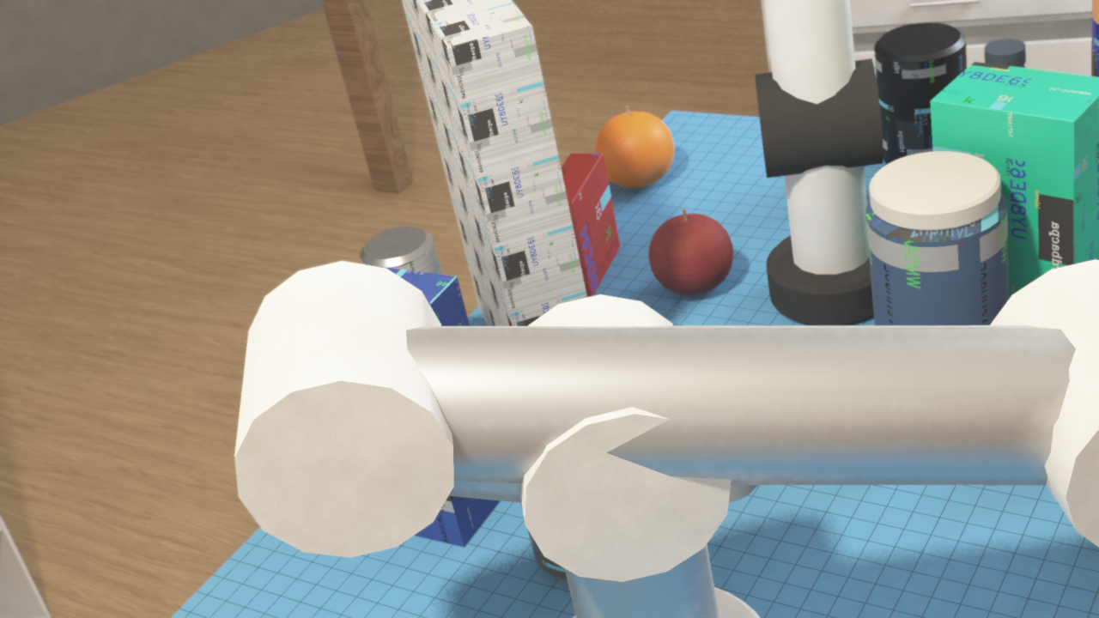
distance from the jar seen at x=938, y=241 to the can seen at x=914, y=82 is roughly 32.2 cm
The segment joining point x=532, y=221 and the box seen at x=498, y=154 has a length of 5.4 cm.
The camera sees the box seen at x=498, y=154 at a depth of 93.0 cm.
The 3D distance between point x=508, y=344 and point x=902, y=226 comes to 36.4 cm.
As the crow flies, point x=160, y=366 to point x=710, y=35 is 164.0 cm.
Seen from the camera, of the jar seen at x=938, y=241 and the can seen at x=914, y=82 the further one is the can.
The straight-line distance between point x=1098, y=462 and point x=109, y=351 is 252.8 cm.
